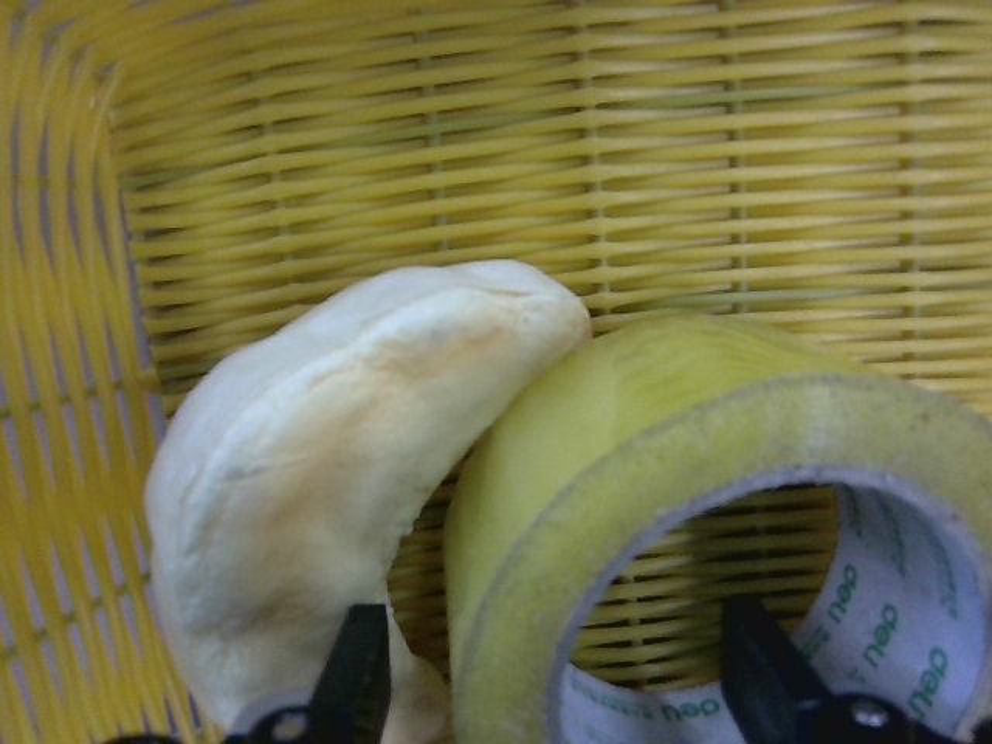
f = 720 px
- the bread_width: 0.049 meters
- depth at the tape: 0.111 meters
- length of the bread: 0.092 meters
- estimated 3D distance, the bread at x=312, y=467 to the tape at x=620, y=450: 0.056 meters
